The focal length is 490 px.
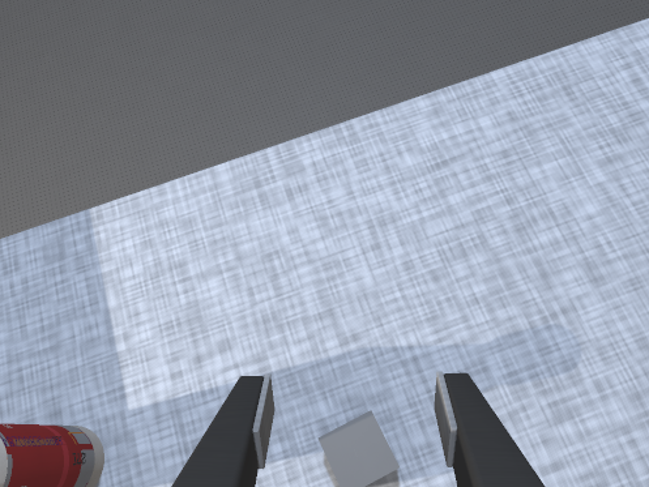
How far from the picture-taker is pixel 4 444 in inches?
11.84

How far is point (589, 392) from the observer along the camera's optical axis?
38.1 centimetres

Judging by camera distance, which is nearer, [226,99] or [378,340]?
[378,340]

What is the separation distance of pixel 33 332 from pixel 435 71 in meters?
1.140

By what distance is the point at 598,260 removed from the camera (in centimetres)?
41.9

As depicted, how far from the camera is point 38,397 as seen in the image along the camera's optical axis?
423 millimetres

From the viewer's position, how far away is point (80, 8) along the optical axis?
1491 mm

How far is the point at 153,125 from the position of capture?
4.310 ft

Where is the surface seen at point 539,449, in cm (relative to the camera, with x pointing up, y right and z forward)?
(-16.0, 16.7, 37.0)

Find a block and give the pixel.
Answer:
(358, 453)

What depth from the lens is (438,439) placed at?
380 mm

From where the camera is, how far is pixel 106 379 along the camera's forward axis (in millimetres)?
423

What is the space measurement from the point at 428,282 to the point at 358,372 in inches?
3.91

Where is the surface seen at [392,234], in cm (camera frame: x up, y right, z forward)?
(0.8, 6.2, 44.7)

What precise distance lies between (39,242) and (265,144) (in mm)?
830

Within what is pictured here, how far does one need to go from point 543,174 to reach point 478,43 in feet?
3.268

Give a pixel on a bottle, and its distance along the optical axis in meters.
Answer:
(3, 471), 0.291 meters
